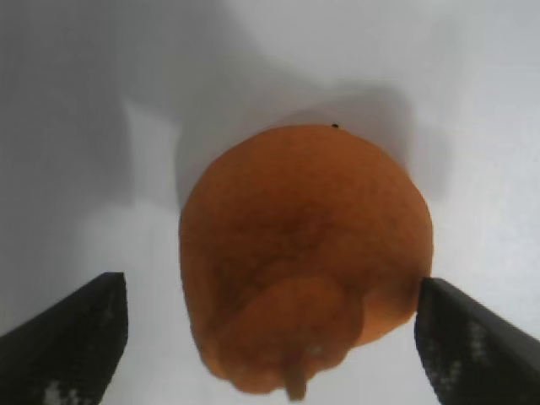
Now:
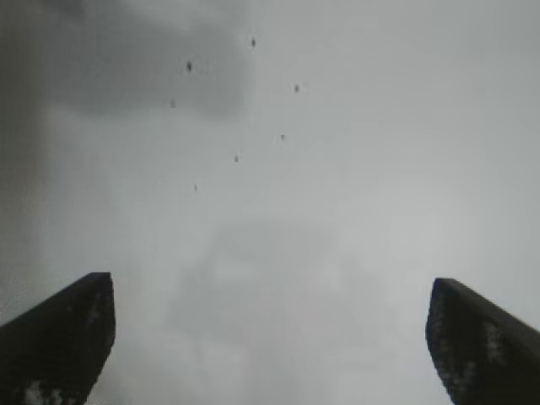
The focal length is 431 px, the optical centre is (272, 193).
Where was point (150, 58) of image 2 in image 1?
[142, 170]
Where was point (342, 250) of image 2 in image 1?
out of view
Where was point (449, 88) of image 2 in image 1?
out of view
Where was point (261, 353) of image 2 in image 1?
out of view
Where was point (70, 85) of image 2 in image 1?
[17, 209]
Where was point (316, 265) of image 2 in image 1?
out of view
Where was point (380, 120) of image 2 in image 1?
out of view
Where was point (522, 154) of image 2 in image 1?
out of view
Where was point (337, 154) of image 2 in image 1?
hidden
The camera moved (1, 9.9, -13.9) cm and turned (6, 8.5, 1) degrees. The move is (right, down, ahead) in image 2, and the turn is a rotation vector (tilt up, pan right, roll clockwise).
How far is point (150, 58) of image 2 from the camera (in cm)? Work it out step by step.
Match in image 1: (142, 170)
Lens distortion: small
Without the rotation = (142, 170) rotated by (-6, -8.5, -1) degrees = (68, 218)
Disparity in y = 218 - 58 = 160 px
Pixels from centre = 218 - 193 = 25 px
Depth = (focal length · move down - pixels from centre · move ahead) / disparity = (431 · 9.9 - 25 · (-13.9)) / 160 = (4266.9 - (-347.5)) / 160 = 4614.4 / 160 = 28.8 cm
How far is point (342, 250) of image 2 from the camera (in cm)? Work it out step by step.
Match in image 1: out of view, so can't triangulate
Estimated depth ≈ 31.5 cm
